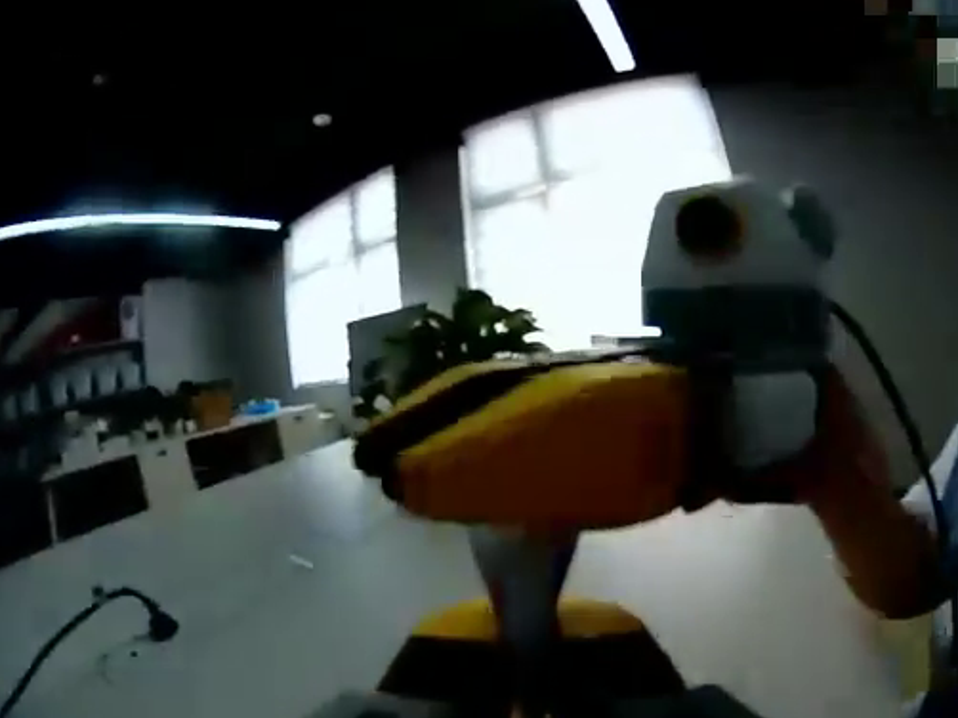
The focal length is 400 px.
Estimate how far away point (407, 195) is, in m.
2.631
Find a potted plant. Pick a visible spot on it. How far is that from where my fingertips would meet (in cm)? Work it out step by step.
Where the fingertips would meet: at (523, 574), depth ≈ 12.4 cm
Potted plant: at (462, 329), depth ≈ 76.4 cm
Ahead = object depth - fingertip depth = 76.4 - 12.4 = 64.0 cm
Right of the fingertips ≈ -13.2 cm
Down from the fingertips ≈ -22.8 cm
Straight-line distance = √(ahead² + right² + down²) = √(64.0² + (-13.2)² + (-22.8)²) = 69.2 cm
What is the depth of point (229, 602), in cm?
30.4
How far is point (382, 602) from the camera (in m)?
0.335
